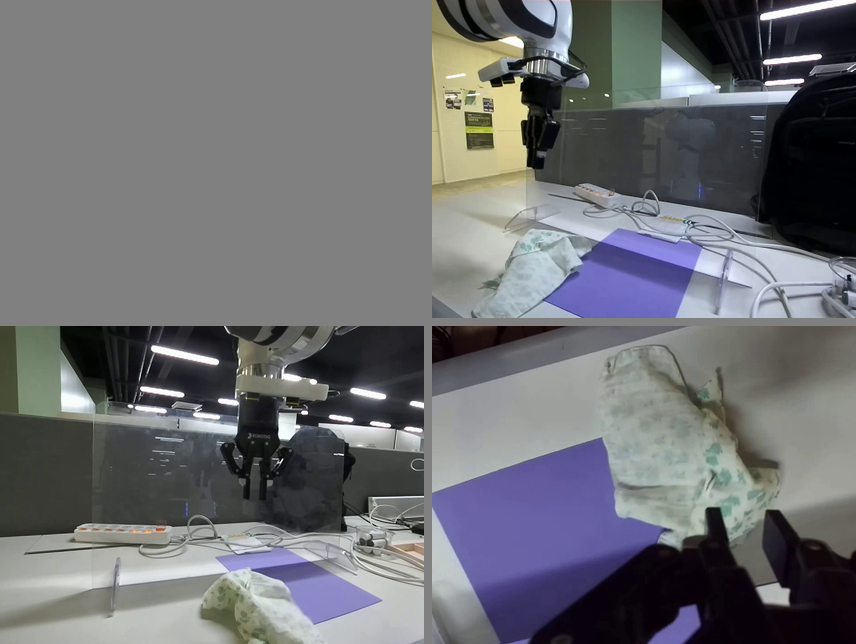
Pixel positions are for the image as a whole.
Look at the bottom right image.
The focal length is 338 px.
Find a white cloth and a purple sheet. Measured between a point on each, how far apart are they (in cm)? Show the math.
White cloth: pixel (664, 436), depth ≈ 36.7 cm
Purple sheet: pixel (535, 524), depth ≈ 40.0 cm
Difference in the image plane ≈ 18.3 cm
Depth difference = 40.0 - 36.7 = 3.3 cm
Distance = √(difference in the image plane² + depth difference²) = √(18.3² + 3.3²) = 18.6 cm
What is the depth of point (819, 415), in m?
0.39
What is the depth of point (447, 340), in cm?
39.9
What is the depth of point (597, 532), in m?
0.41
